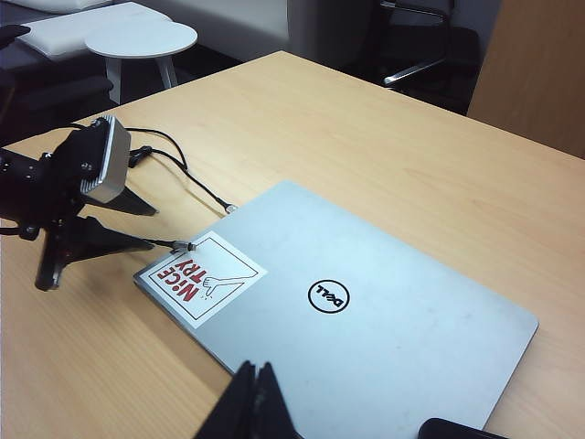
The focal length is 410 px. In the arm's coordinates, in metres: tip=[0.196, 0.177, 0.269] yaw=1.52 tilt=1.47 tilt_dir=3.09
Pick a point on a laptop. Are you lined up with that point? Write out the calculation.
Laptop: at (366, 301)
Going straight down, the gripper lands: below the picture
Gap right in the picture: about 0.084 m
Gap up in the picture: about 0.216 m
Picture right, in the arm's axes = (cos(yaw), sin(yaw)) = (cos(1.52), sin(1.52)) = (0.051, 0.999)
Picture up, in the arm's axes = (-sin(yaw), cos(yaw)) = (-0.999, 0.051)
Move = gap right * picture right + gap up * picture up = 0.084 * (0.051, 0.999) + 0.216 * (-0.999, 0.051) = (-0.211, 0.095) m
Target = tip + move = (0.196, 0.177) + (-0.211, 0.095) = (-0.015, 0.272) m
Distance to move = sqrt((-0.211)^2 + 0.095^2) = 0.231 m
Lined up (within 0.02 m)? 0.231 >= 0.02, so no
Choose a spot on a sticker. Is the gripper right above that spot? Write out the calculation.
Sticker: at (202, 277)
Going straight down, the gripper lands: below the picture
Gap right in the picture: about -0.076 m
Gap up in the picture: about 0.237 m
Picture right, in the arm's axes = (cos(yaw), sin(yaw)) = (cos(1.52), sin(1.52)) = (0.051, 0.999)
Picture up, in the arm's axes = (-sin(yaw), cos(yaw)) = (-0.999, 0.051)
Move = gap right * picture right + gap up * picture up = -0.076 * (0.051, 0.999) + 0.237 * (-0.999, 0.051) = (-0.241, -0.064) m
Target = tip + move = (0.196, 0.177) + (-0.241, -0.064) = (-0.045, 0.113) m
Distance to move = sqrt((-0.241)^2 + (-0.064)^2) = 0.249 m
Lined up (within 0.02 m)? 0.249 >= 0.02, so no
